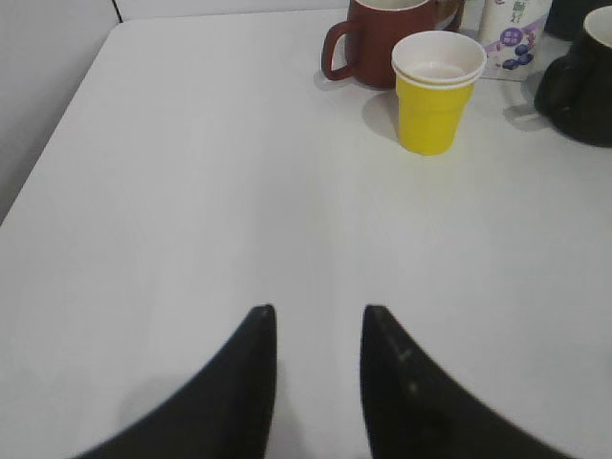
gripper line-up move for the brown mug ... Right 2.4 in / up 3.1 in.
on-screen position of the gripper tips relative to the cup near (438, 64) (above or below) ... Below.
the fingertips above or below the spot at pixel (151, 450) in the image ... Above.
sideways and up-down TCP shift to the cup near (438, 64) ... Right 4.3 in / up 1.8 in.
